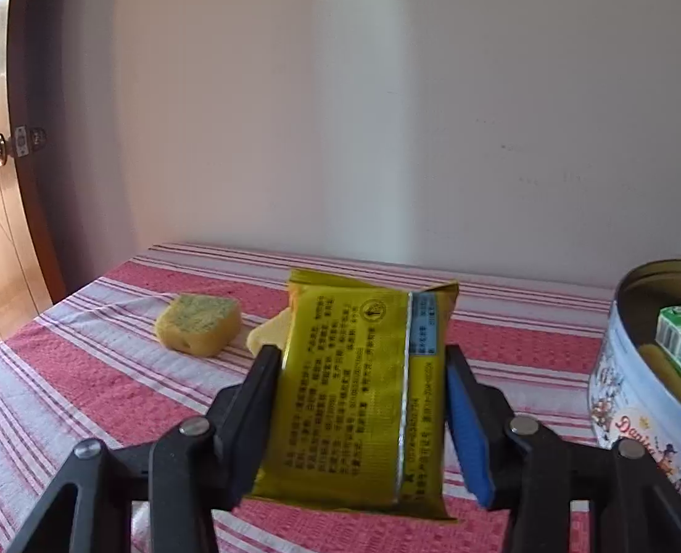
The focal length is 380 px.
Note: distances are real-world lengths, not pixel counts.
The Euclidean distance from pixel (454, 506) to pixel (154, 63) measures 576 mm.
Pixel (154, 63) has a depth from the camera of 418 mm.
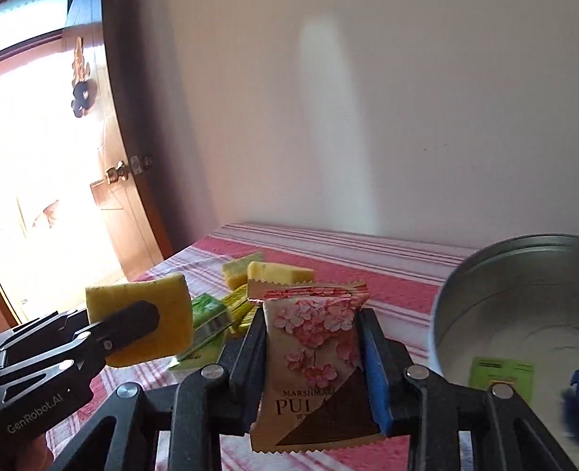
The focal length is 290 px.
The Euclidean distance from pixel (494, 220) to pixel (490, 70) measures 186 mm.
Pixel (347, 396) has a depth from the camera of 90 mm.
